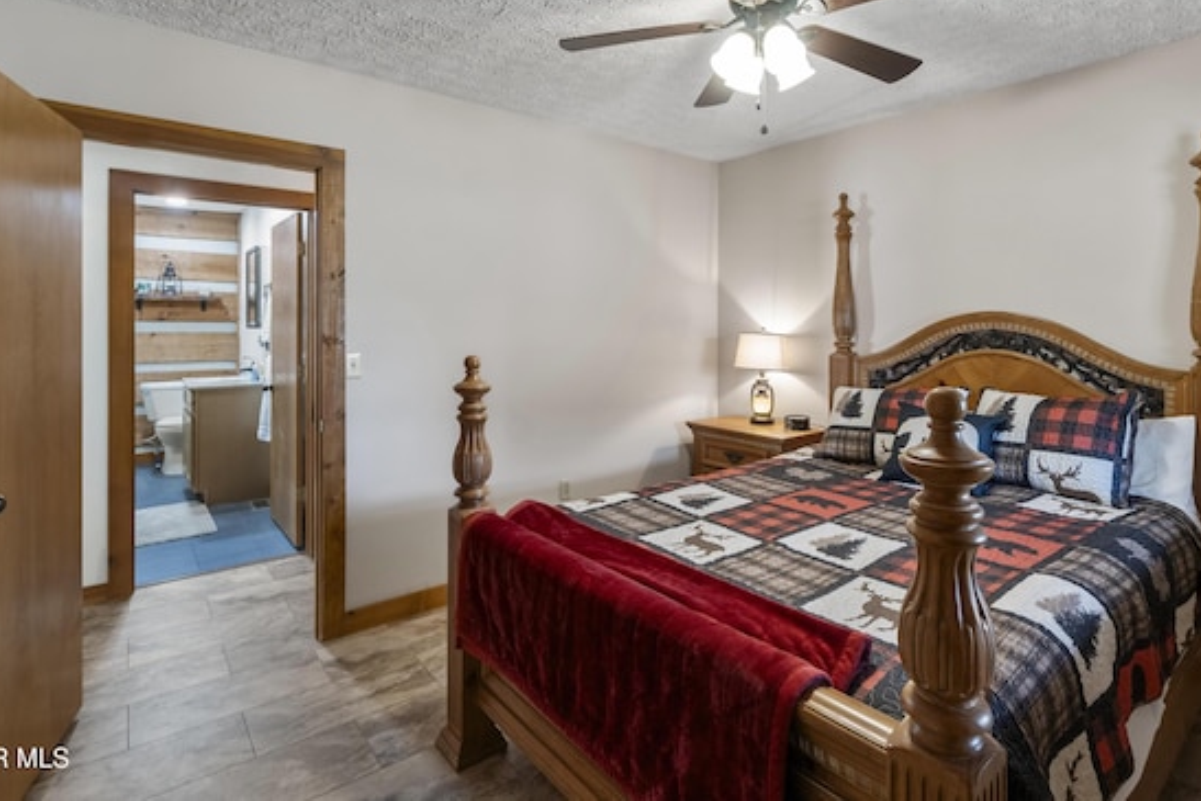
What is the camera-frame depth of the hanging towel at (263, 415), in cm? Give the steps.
Edge pixels: (264, 389), (263, 442)
Physical span across the line of sight ≈ 37.2 cm
Span in the image = √((264 - 263)² + (442 - 389)²) = 53 px
Focal length ≈ 650 px
Depth = focal length · physical span / span in the image = 650 · 37.2 / 53 = 456.2 cm
